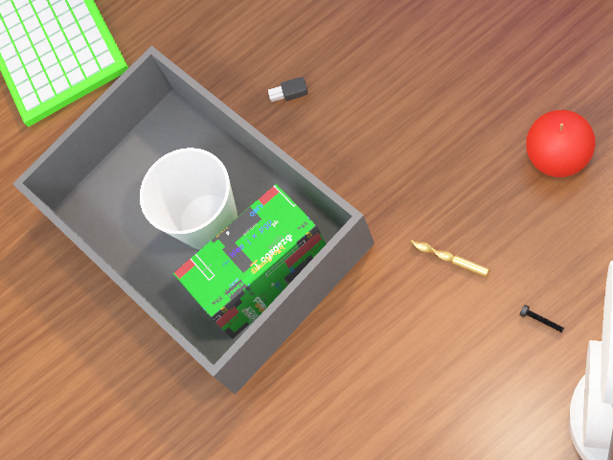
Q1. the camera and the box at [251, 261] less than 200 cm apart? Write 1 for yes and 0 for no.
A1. 1

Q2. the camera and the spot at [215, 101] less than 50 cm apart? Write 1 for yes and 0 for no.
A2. 0

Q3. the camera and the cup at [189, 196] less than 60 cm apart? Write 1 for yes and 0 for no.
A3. 0

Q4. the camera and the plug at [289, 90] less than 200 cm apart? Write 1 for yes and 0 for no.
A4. 1

